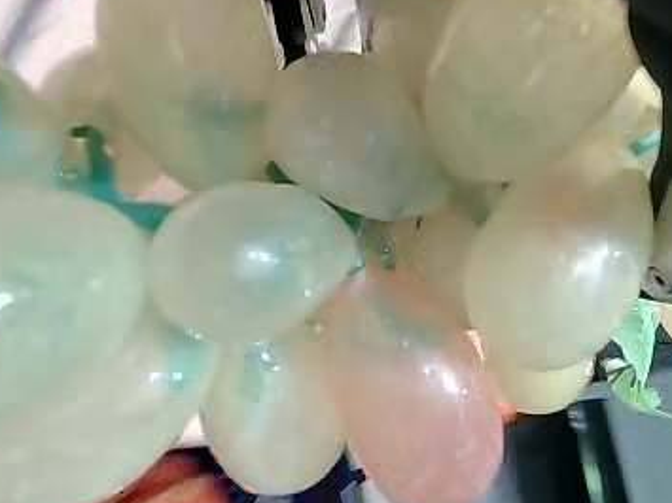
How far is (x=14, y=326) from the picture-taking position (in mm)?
74

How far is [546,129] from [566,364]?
0.115 feet

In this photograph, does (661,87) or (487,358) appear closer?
(661,87)

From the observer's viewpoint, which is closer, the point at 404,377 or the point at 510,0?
the point at 510,0

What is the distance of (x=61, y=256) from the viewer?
3.10 inches

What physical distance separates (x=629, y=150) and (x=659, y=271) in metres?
0.019

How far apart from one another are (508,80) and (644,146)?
3.0 cm

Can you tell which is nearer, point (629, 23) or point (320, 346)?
point (629, 23)

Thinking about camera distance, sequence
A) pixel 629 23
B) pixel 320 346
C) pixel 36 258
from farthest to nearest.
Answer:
1. pixel 320 346
2. pixel 36 258
3. pixel 629 23

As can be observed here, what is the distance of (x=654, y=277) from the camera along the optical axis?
0.084 m

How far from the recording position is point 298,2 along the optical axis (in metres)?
0.133

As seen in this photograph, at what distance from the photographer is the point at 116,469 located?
9.1 centimetres

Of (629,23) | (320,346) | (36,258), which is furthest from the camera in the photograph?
(320,346)

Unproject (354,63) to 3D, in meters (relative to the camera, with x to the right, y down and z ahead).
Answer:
(0.003, -0.028, 0.088)

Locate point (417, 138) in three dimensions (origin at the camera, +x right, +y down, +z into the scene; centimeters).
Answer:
(1.2, -1.7, 8.6)

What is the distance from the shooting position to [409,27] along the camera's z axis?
0.093 m

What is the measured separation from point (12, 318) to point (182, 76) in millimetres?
40

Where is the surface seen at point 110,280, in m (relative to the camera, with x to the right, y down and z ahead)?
(-0.028, 0.004, 0.083)

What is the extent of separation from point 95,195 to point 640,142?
0.080 meters

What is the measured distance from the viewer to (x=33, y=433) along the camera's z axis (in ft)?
0.272

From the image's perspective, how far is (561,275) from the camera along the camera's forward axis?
0.074 m

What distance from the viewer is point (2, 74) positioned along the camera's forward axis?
3.48 inches

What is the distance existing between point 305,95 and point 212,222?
0.022m
